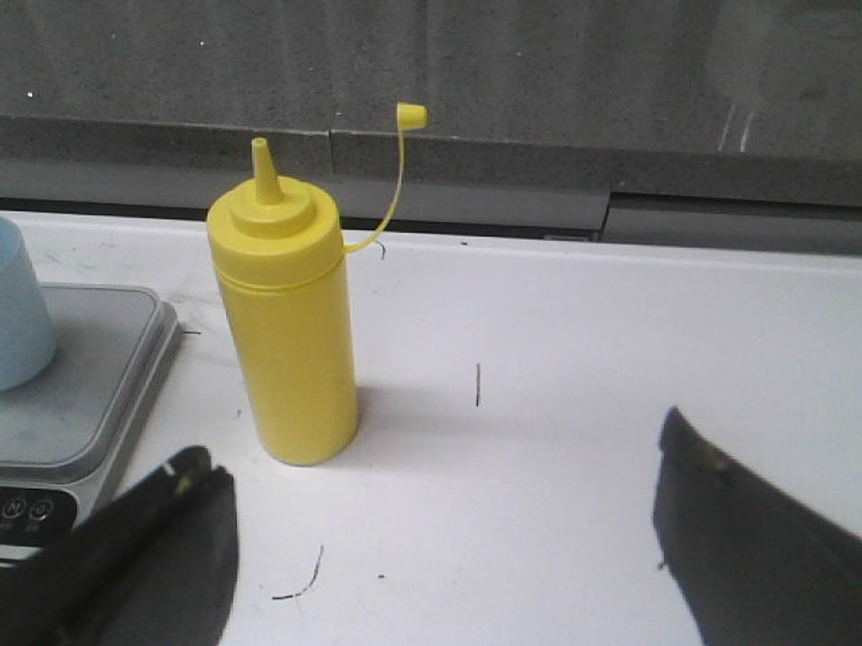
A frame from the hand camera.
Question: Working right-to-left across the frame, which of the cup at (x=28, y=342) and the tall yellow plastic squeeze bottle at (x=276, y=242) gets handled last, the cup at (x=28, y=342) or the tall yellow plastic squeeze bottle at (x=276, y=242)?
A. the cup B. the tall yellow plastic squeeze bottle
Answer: A

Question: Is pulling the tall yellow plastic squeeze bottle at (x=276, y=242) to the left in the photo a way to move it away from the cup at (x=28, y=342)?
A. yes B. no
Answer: B

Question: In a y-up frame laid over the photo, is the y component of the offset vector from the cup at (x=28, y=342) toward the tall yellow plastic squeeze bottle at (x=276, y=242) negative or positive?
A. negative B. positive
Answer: B

